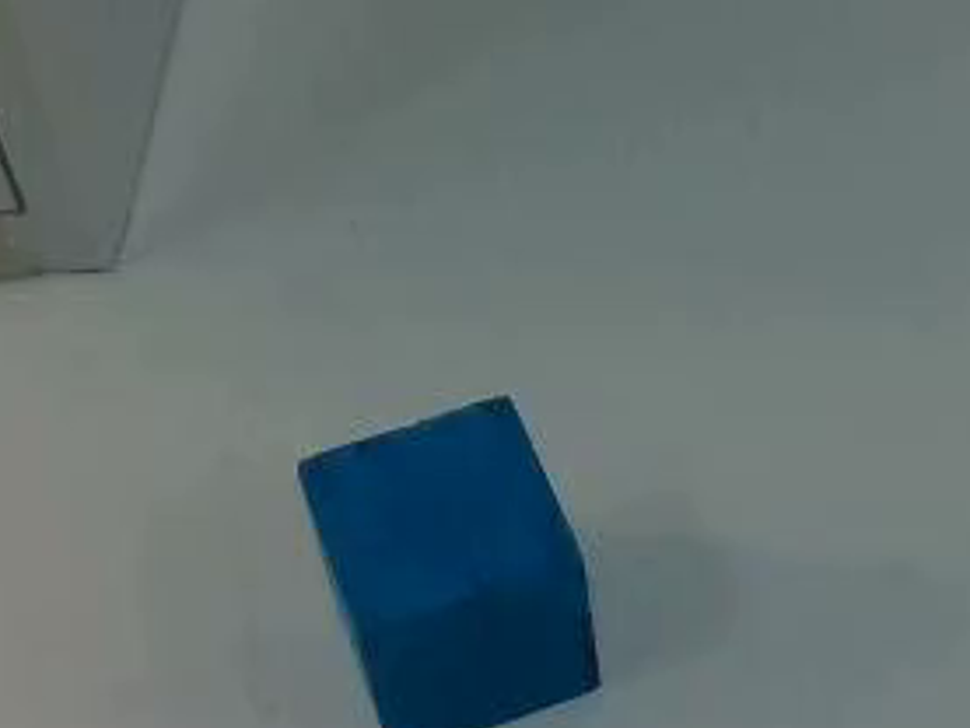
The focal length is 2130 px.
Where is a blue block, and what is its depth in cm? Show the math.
Position in the image: (442, 533)
Edge pixels: (408, 427), (508, 719)
Span in the image = √((508 - 408)² + (719 - 427)²) = 309 px
Actual span ≈ 6.7 cm
Depth = focal length · actual span / span in the image = 2130 · 6.7 / 309 = 46.2 cm
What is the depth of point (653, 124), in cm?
59.6
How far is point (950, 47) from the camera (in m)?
0.61
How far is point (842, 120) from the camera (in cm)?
59.2
